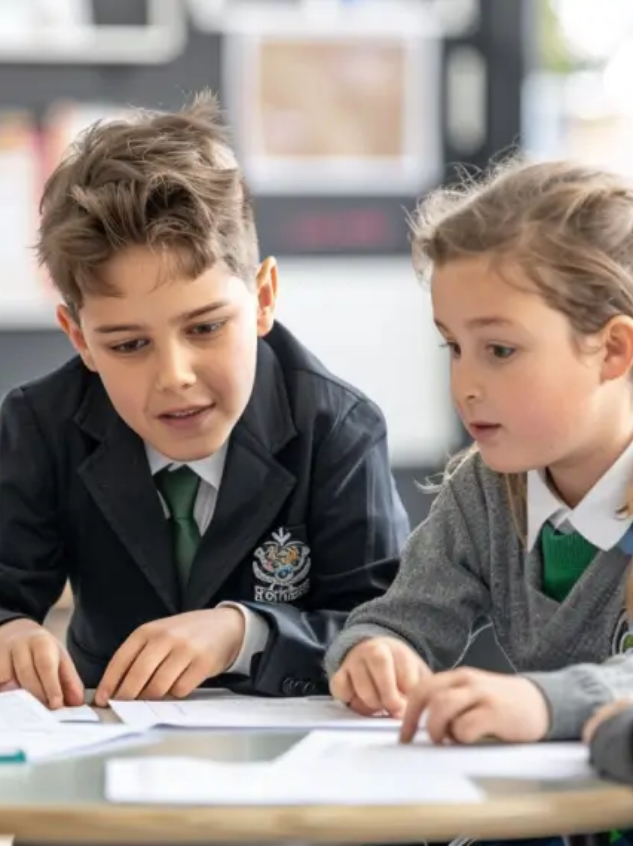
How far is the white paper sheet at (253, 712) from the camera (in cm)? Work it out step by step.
Edges: (120, 719), (395, 719)
Actual size ≈ 17.0 cm
Size in pixels = 395 − 120 = 275 px
Focal length ≈ 3670 px
Distance = focal length × actual size ÷ size in pixels = 3670 × 17.0 ÷ 275 = 226.9 cm
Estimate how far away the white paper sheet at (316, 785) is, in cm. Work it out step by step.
Edges: (105, 780), (472, 782)
Actual size ≈ 20.4 cm
Size in pixels = √((472 − 105)² + (782 − 780)²) = 367 px
Distance = focal length × actual size ÷ size in pixels = 3670 × 20.4 ÷ 367 = 204.0 cm
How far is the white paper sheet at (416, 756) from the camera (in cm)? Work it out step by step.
Edges: (292, 748), (588, 762)
Actual size ≈ 17.1 cm
Size in pixels = √((588 − 292)² + (762 − 748)²) = 296 px
Distance = focal length × actual size ÷ size in pixels = 3670 × 17.1 ÷ 296 = 212.0 cm
